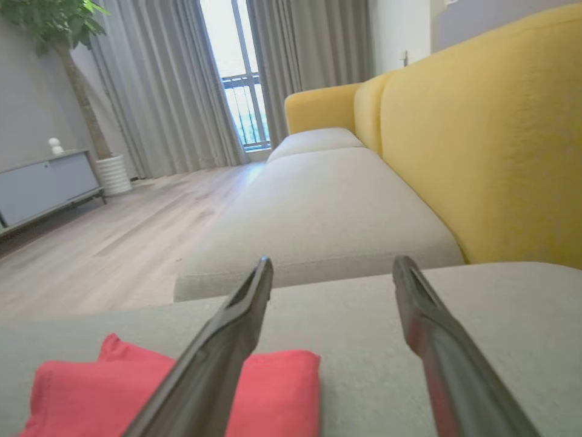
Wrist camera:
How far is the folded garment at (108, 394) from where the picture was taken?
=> Approximately 8.3 inches.
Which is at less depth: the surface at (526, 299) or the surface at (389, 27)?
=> The surface at (526, 299).
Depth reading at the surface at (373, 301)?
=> Approximately 12.7 inches.
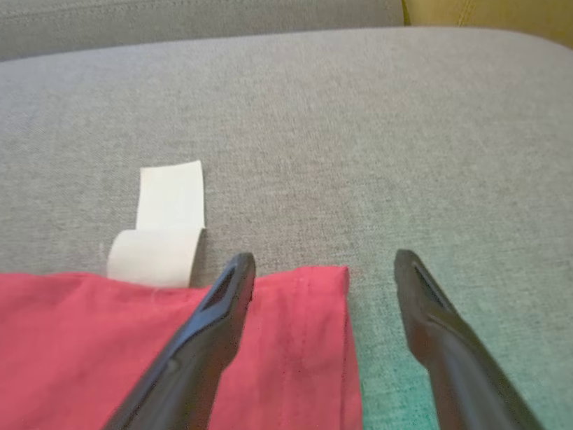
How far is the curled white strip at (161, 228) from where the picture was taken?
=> Approximately 5.4 inches.
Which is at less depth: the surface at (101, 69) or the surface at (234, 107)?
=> The surface at (234, 107).
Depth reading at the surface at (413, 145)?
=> Approximately 6.4 inches.
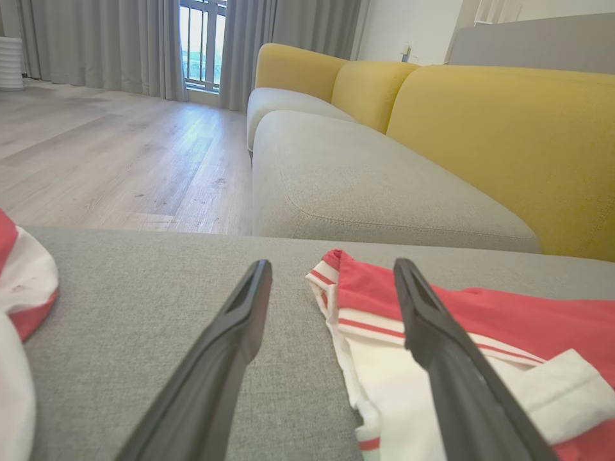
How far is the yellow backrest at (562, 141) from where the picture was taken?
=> Approximately 25.0 inches.
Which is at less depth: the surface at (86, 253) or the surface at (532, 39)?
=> The surface at (86, 253).
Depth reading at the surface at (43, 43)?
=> Approximately 111.5 inches.
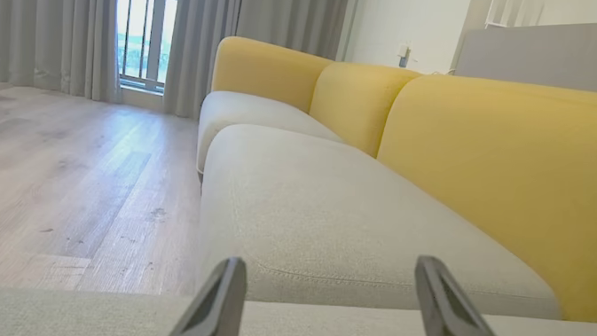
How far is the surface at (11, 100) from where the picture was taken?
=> Approximately 108.8 inches.
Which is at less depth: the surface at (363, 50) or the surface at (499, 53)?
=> The surface at (499, 53).
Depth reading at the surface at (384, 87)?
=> Approximately 67.7 inches.
